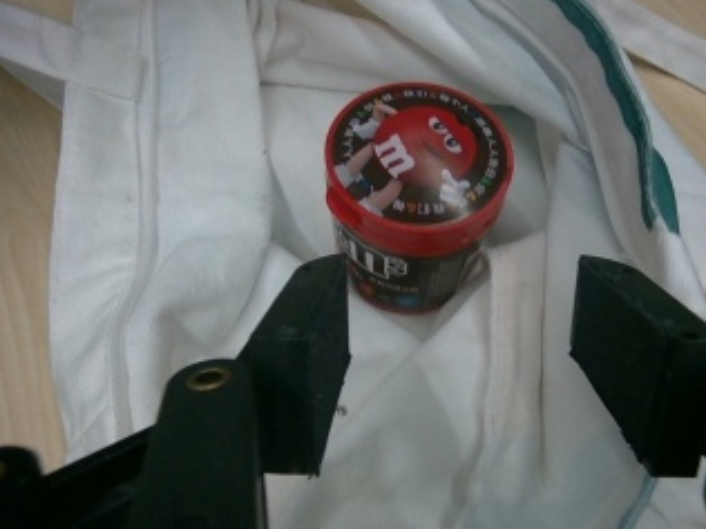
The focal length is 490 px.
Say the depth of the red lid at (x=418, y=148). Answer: Somewhere near 6.3 inches.
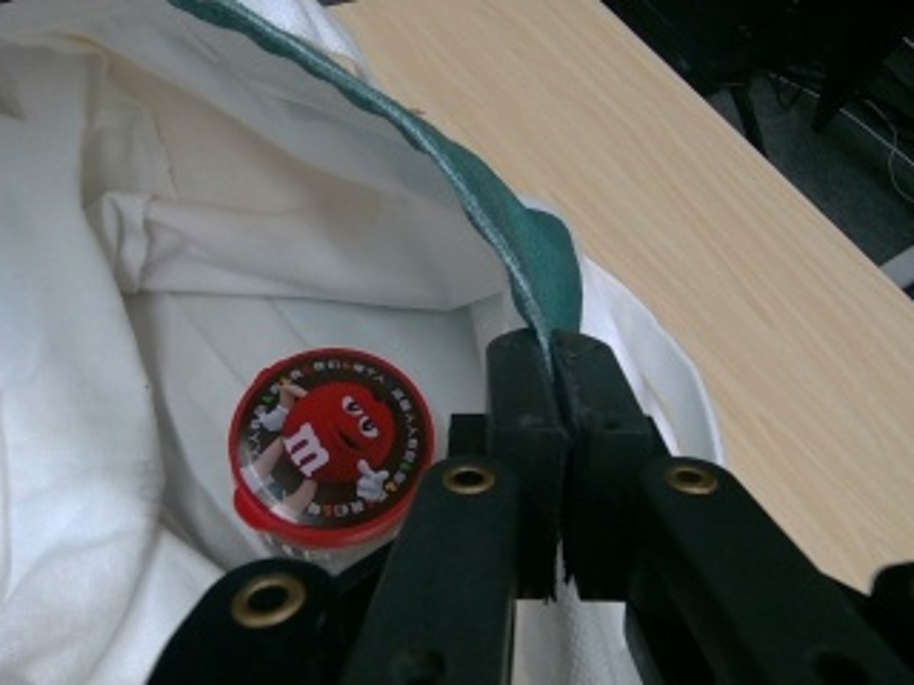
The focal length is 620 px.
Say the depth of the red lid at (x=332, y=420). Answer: Somewhere near 7.8 inches.
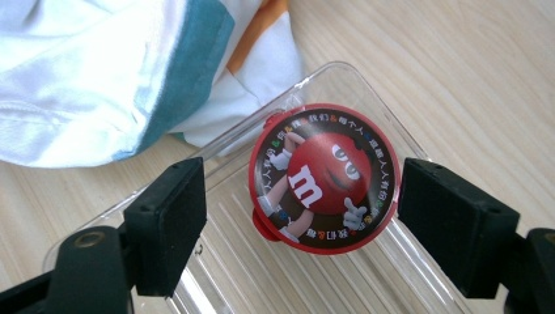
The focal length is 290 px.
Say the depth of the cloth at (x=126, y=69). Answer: Somewhere near 6.5 inches.
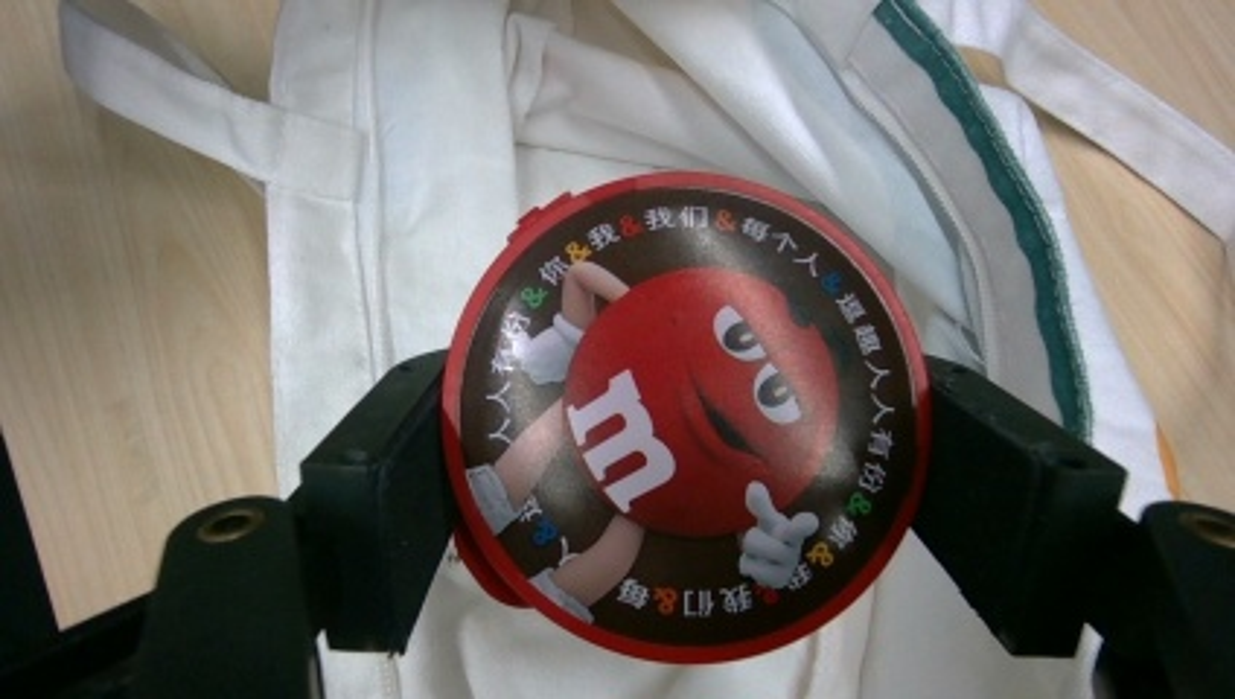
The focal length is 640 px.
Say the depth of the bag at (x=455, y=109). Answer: Somewhere near 8.7 inches.
